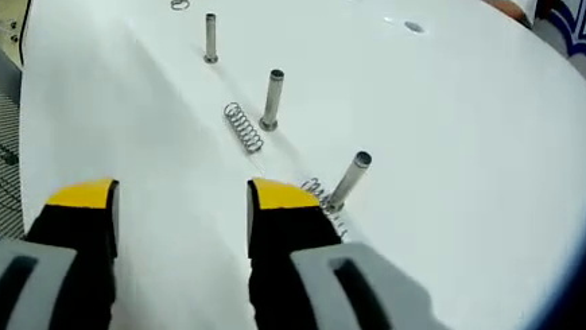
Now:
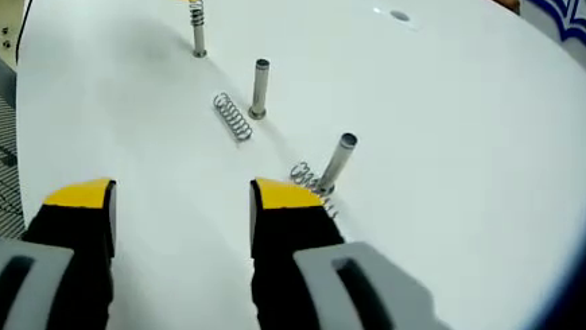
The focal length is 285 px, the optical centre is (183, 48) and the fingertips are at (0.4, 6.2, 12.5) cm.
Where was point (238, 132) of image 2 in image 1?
[249, 143]
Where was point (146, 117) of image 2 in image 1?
[153, 124]
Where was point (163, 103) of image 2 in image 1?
[171, 109]
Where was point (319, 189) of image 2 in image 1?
[329, 206]
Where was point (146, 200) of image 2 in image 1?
[149, 201]
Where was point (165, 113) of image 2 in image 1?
[172, 120]
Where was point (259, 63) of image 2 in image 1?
[273, 74]
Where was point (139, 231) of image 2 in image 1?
[141, 231]
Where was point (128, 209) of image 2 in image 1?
[131, 210]
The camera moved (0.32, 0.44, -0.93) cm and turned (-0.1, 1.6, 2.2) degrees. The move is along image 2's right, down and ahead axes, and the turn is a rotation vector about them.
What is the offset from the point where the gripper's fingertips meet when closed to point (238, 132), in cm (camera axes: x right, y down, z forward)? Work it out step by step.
Same point in image 1: (249, 143)
Lens distortion: small
Corrected for the turn = (249, 143) rotated by (0.1, -1.6, -2.2) degrees = (244, 139)
Parallax in y = 139 − 132 = 7 px, too small to triangulate
Depth ≈ 23.0 cm
Right of the camera ≈ 4.6 cm
Down from the camera ≈ 7.0 cm
Offset = (right, down, depth) − fingertips = (4.6, 7.0, 23.0) − (0.4, 6.2, 12.5) = (4.2, 0.8, 10.5) cm
Between the fingers? no
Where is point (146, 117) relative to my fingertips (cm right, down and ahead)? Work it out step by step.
Same point in image 1: (153, 124)
Lens distortion: small
Corrected for the turn = (153, 124) rotated by (0.1, -1.6, -2.2) degrees = (148, 125)
Parallax in y = 125 − 117 = 8 px, too small to triangulate
Depth ≈ 26.1 cm
Right of the camera ≈ -3.6 cm
Down from the camera ≈ 6.5 cm
Offset = (right, down, depth) − fingertips = (-3.6, 6.5, 26.1) − (0.4, 6.2, 12.5) = (-4.0, 0.3, 13.6) cm
Between the fingers? no
